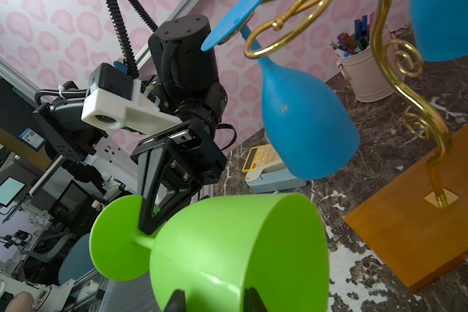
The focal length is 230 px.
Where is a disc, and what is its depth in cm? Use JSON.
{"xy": [120, 259], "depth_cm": 20.6}
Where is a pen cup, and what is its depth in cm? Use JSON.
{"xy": [358, 66], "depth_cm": 46.1}
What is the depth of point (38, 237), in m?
2.87
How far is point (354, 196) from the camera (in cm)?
40.3
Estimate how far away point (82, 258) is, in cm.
127.4
